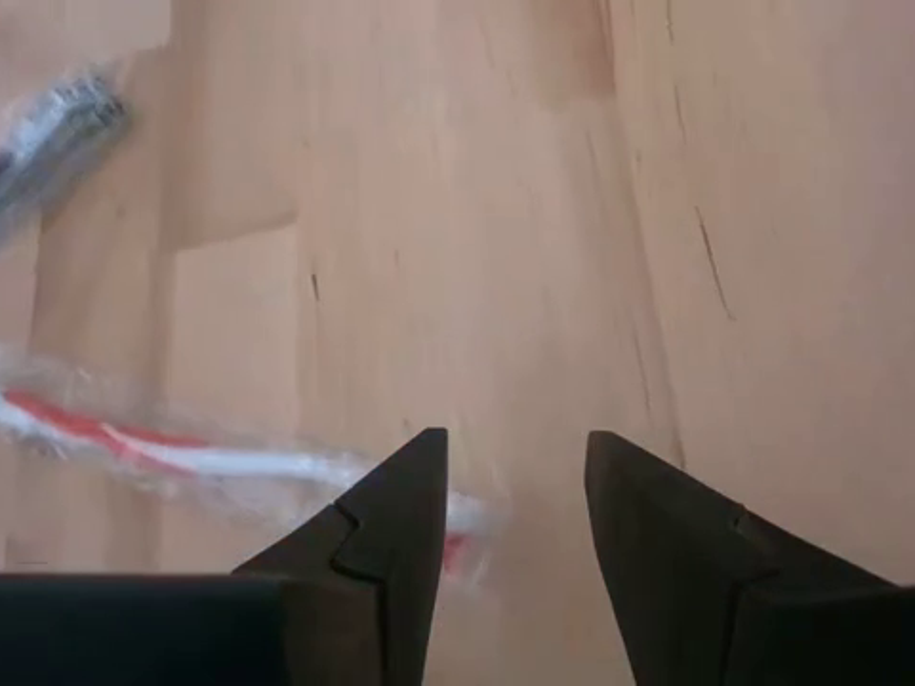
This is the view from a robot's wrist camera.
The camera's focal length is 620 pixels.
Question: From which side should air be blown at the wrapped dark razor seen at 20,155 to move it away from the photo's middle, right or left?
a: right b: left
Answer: a

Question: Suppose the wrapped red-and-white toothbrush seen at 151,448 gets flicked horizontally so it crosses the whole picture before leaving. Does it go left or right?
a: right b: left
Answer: a

